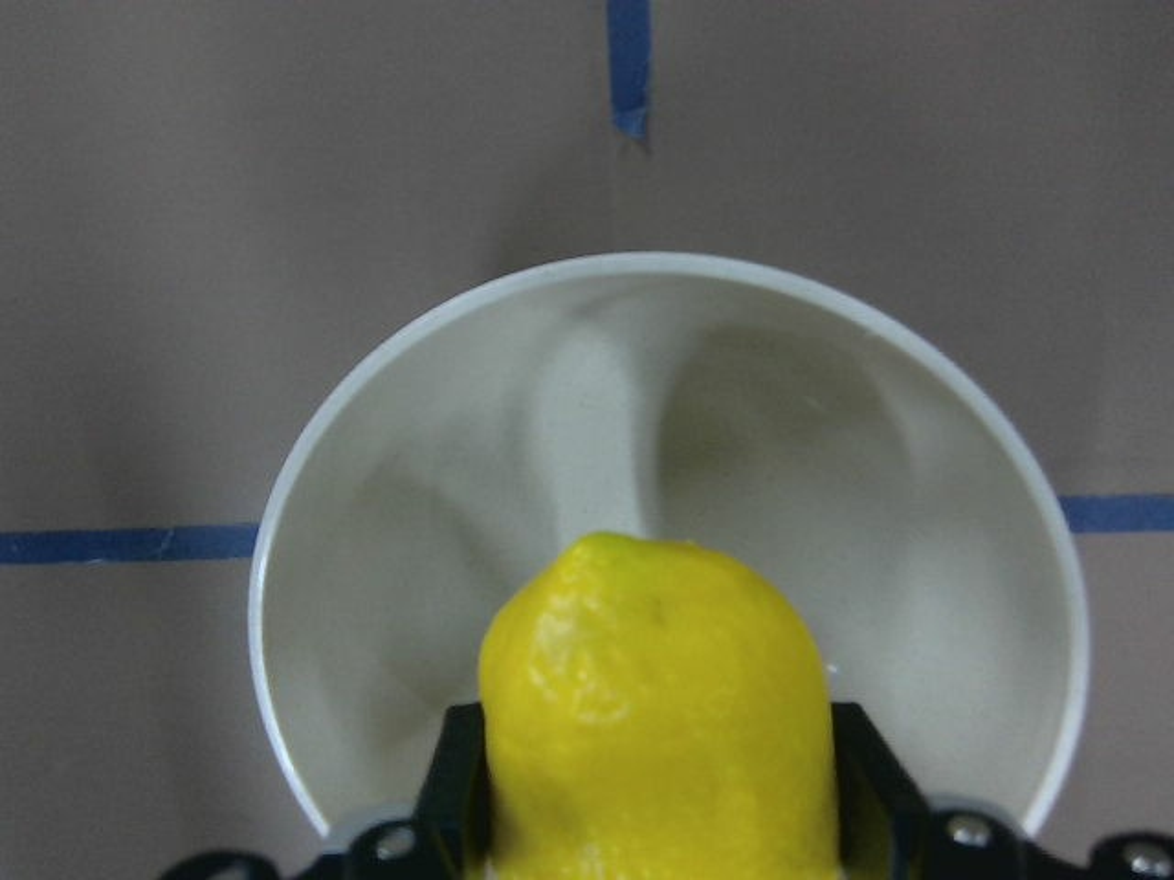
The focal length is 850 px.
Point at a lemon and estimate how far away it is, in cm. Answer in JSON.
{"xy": [657, 710], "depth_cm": 12.6}
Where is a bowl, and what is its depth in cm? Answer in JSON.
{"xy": [723, 404], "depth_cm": 21.3}
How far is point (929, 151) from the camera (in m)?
0.194
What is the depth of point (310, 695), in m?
0.172
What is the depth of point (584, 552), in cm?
13.8
